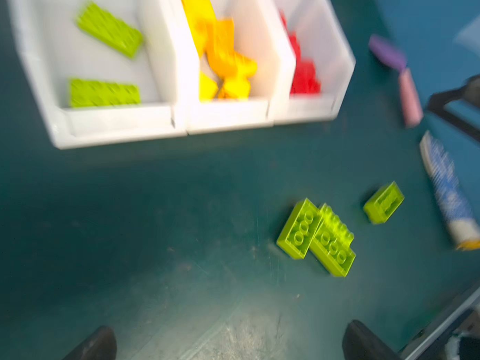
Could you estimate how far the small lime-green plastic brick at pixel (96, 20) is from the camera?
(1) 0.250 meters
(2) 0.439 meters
1
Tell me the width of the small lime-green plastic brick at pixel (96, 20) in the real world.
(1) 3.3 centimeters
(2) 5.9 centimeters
1
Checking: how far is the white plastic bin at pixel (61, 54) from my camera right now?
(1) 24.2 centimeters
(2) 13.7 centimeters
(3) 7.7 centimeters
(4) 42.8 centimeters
1
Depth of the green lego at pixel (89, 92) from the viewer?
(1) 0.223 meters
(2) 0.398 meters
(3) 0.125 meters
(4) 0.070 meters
1
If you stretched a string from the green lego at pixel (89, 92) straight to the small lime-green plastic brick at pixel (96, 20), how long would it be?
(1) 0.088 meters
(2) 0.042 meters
1
